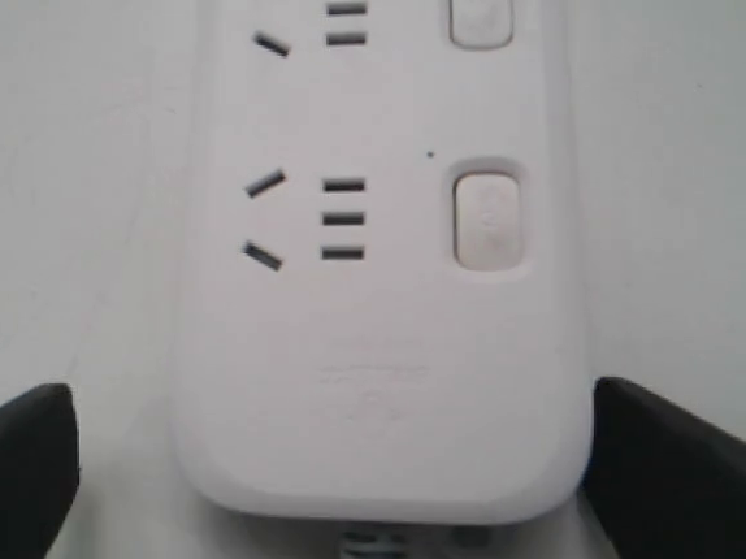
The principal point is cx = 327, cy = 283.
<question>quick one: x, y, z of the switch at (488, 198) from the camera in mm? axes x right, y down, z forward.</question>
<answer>28, -15, 112</answer>
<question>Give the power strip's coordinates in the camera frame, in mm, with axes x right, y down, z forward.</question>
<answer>9, 14, 107</answer>
